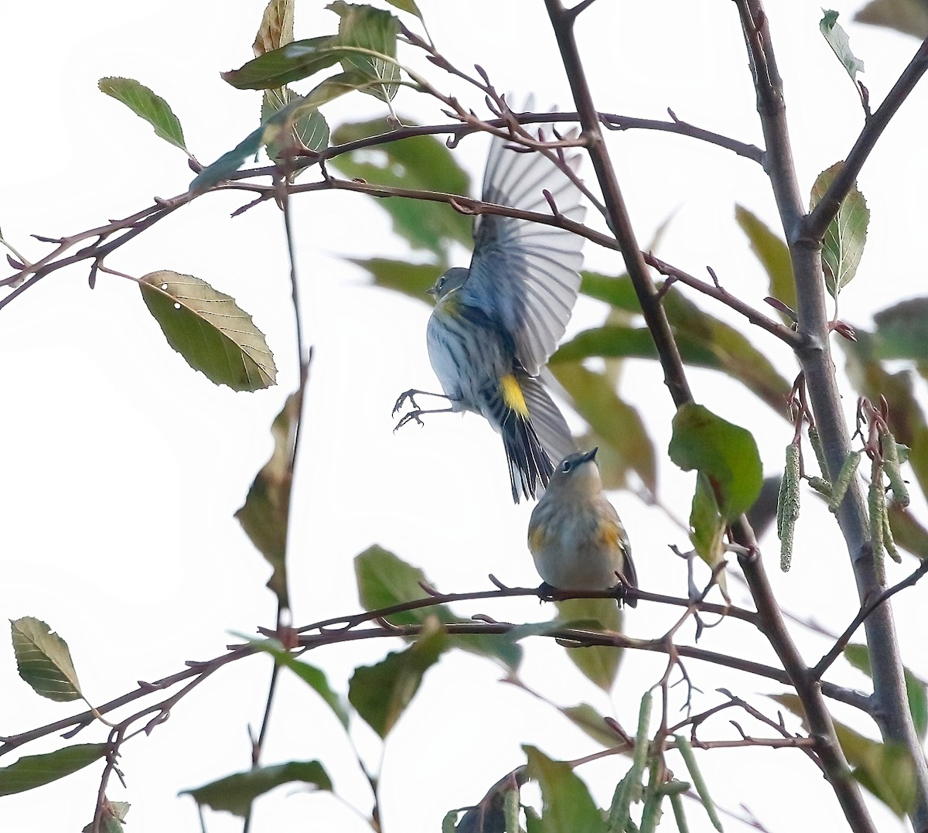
In this image, the depth of the green leaf located at 692,348 is roughly 0.90 metres.
A string stretched from point 828,409 to the green leaf located at 692,348 would measure 0.08 metres.
The estimated distance from point 363,46 to point 694,329 is 0.22 metres.
The z-distance from the camera to point 363,46 is 0.80 metres.
In camera coordinates, point 253,74 has a depth of 0.80 metres.
The distance between the camera and point 828,409 comes out to 0.86 metres.
